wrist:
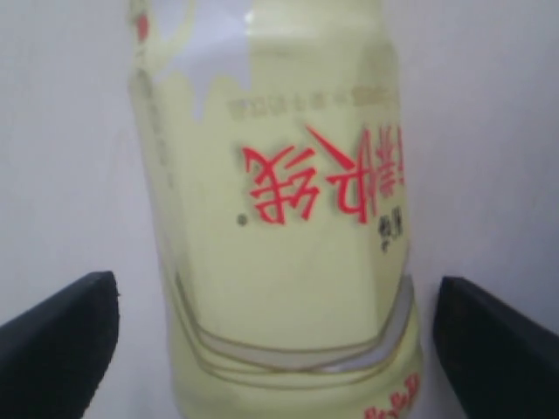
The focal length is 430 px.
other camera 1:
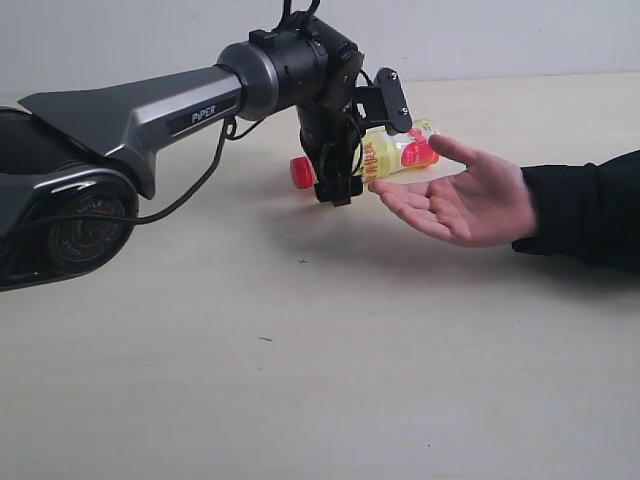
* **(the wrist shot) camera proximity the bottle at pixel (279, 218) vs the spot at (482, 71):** the bottle at pixel (279, 218)
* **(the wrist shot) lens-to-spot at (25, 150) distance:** 18.4 centimetres
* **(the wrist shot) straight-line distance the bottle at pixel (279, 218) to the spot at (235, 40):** 3.3 centimetres
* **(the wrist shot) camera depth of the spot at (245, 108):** 7.9 centimetres
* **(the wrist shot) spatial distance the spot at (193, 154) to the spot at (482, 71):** 7.6 centimetres
